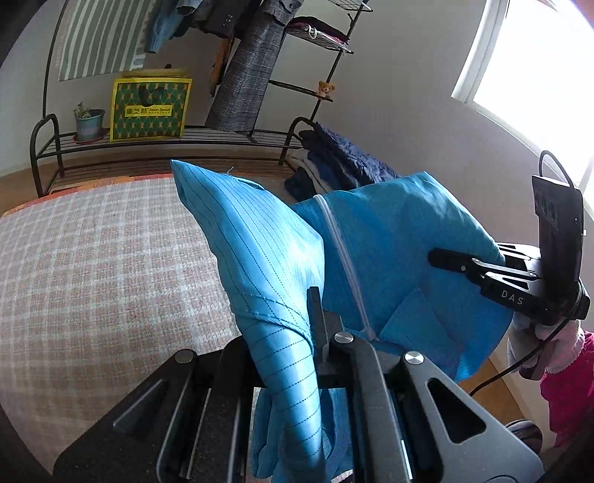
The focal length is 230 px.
Ranking the black metal clothes rack at <204, 141> and the yellow-green bag at <150, 108> by distance from the camera, which comes out farther? the black metal clothes rack
Quick one: depth of pixel <393, 74>? 115.8 cm
Is pixel <164, 90> less than 51 cm out from the lens? nope
Would pixel <259, 266> be farther from the viewpoint than pixel <183, 221>? nope
What distance is pixel <142, 87> from the camera at? 58.7 cm
Which of pixel <137, 99> and pixel <149, 224> is at the greater distance from the camera? pixel <137, 99>
Can you measure the yellow-green bag at <150, 108> to the black metal clothes rack at <204, 141>? 31.1 cm
